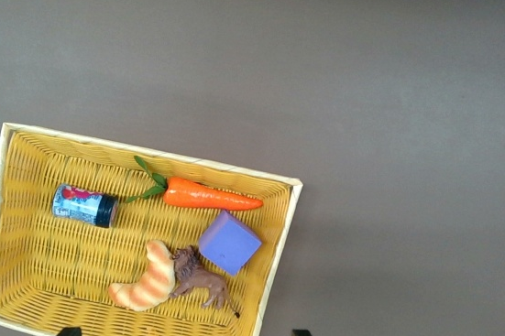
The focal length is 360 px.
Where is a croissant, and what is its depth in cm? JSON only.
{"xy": [141, 296], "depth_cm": 52.1}
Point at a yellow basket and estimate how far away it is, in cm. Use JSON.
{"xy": [53, 265], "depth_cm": 54.5}
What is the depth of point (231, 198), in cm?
51.2
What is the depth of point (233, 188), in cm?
51.8
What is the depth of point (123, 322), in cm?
54.2
